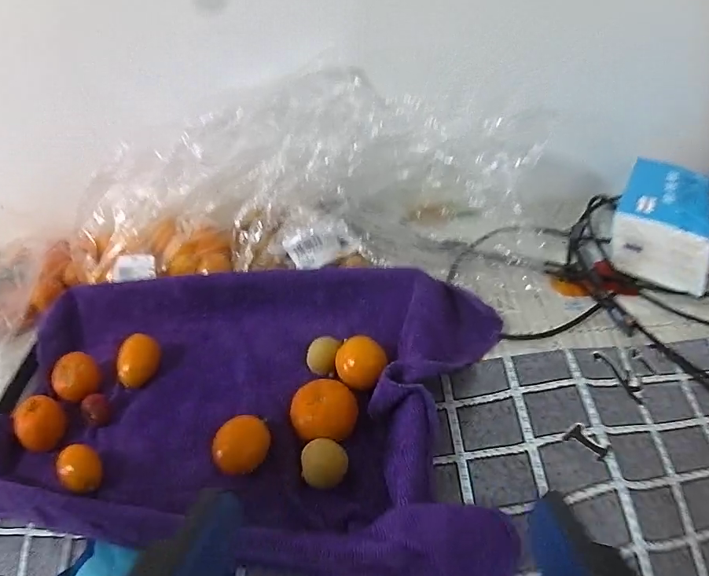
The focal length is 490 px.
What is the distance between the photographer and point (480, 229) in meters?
0.41

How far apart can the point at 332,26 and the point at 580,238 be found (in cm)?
29.7

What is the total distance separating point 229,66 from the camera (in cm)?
42.3

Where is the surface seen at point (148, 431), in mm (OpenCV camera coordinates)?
(-144, 94, 303)

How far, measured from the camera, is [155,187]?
17.26 inches

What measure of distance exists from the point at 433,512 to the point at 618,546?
10.2 centimetres

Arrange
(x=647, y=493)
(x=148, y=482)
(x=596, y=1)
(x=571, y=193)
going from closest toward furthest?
(x=647, y=493) → (x=148, y=482) → (x=596, y=1) → (x=571, y=193)

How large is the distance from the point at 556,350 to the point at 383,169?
0.674ft

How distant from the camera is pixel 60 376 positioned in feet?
1.05

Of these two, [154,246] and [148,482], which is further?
[154,246]

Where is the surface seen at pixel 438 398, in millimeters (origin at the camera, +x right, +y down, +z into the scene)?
(53, 69, 298)

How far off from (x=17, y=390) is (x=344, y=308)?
0.929 feet

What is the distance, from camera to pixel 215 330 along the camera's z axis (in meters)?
0.37

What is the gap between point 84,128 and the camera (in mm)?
452

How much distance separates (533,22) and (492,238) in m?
0.22

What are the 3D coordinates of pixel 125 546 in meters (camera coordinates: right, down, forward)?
(-0.141, 0.148, 0.237)

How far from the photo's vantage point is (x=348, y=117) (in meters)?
0.41

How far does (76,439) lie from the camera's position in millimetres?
304

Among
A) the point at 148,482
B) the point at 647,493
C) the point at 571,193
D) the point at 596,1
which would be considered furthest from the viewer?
the point at 571,193

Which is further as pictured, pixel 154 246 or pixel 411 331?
pixel 154 246

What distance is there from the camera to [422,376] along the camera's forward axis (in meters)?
0.27

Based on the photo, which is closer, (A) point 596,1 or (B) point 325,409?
(B) point 325,409

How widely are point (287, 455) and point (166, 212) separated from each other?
284 mm
